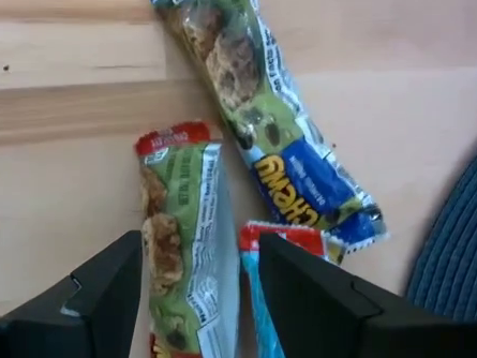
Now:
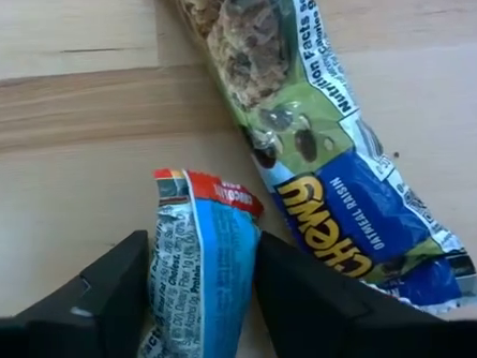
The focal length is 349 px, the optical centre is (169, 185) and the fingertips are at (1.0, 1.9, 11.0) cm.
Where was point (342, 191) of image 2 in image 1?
[297, 165]
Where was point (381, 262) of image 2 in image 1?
[323, 214]
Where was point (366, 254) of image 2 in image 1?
[314, 208]
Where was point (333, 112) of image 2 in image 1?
[290, 113]
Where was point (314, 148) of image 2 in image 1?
[278, 136]
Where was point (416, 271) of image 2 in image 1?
[348, 221]
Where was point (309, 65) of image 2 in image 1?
[273, 81]
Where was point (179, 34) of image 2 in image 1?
[181, 58]
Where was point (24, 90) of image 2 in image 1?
[66, 95]
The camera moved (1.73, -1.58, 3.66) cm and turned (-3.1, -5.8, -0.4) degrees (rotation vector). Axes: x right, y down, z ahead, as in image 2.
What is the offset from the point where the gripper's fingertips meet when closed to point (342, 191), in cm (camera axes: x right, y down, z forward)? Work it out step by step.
In image 1: (297, 165)
Lens distortion: small
Corrected for the turn = (297, 165) rotated by (3.1, 5.8, 0.4) degrees = (340, 146)
Shift in y = 146 - 191 = -45 px
Pixels from centre = 146 - 185 = -39 px
Depth = (focal length × move down - pixels from centre × move ahead) / shift = (349 × (-1.58) - (-39) × 3.66) / (-45) = (-551.42 - (-142.74)) / (-45) = -408.68 / (-45) = 9.1 cm
Right of the camera = (x - centre x) × depth / focal length = (342 - 169) × 9.1 / 349 = 4.5 cm
Down from the camera = (y - centre y) × depth / focal length = (191 - 185) × 9.1 / 349 = 0.2 cm
Offset = (right, down, depth) - fingertips = (4.5, 0.2, 9.1) - (1.0, 1.9, 11.0) = (3.5, -1.7, -1.9) cm
Between the fingers? no
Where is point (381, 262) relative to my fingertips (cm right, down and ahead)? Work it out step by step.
In image 1: (323, 214)
Lens distortion: small
Corrected for the turn = (323, 214) rotated by (3.1, 5.8, 0.4) degrees = (367, 197)
Shift in y = 197 - 262 = -65 px
Pixels from centre = 197 - 185 = 12 px
Depth = (focal length × move down - pixels from centre × move ahead) / shift = (349 × (-1.58) - 12 × 3.66) / (-65) = (-551.42 - 43.92) / (-65) = -595.34 / (-65) = 9.2 cm
Right of the camera = (x - centre x) × depth / focal length = (381 - 169) × 9.2 / 349 = 5.6 cm
Down from the camera = (y - centre y) × depth / focal length = (262 - 185) × 9.2 / 349 = 2.0 cm
Offset = (right, down, depth) - fingertips = (5.6, 2.0, 9.2) - (1.0, 1.9, 11.0) = (4.6, 0.1, -1.8) cm
Between the fingers? maybe
